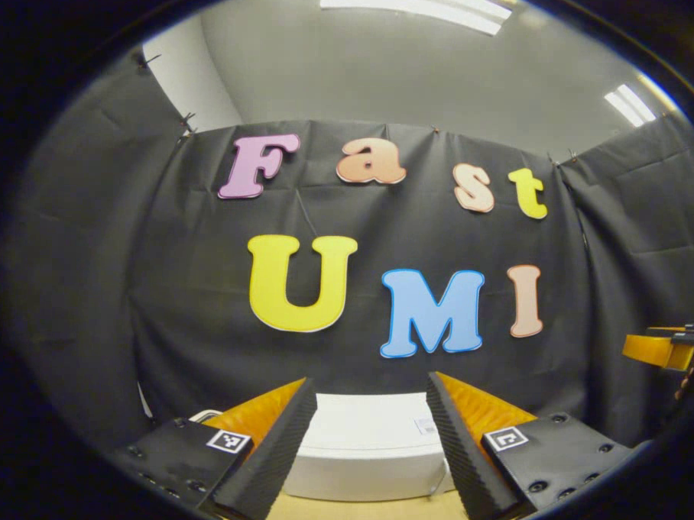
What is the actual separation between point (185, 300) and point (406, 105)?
2456mm

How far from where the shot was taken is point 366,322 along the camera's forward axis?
0.698m

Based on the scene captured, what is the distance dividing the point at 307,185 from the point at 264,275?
39.8cm

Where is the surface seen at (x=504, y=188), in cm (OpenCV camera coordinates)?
(69.6, -37.3, 88.7)

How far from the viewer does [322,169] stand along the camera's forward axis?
0.869 meters

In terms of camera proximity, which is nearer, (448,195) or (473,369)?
(473,369)

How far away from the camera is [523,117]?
153.1 centimetres

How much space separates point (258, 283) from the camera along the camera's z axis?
705 millimetres

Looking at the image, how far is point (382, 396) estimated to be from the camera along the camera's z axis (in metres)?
0.539

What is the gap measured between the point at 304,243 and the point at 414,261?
1.177 ft

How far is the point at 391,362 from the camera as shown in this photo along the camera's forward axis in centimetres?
66.2

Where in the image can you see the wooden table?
(370, 519)

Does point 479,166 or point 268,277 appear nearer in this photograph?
point 268,277

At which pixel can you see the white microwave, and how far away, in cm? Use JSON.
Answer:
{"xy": [370, 447], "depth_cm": 30.7}

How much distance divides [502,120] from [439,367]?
2.573 meters

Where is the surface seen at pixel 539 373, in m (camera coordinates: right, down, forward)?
(0.713, 0.487, 0.608)

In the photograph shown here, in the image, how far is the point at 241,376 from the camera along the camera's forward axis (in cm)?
60.9

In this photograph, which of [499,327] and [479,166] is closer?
[499,327]

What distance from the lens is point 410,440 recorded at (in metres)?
0.321
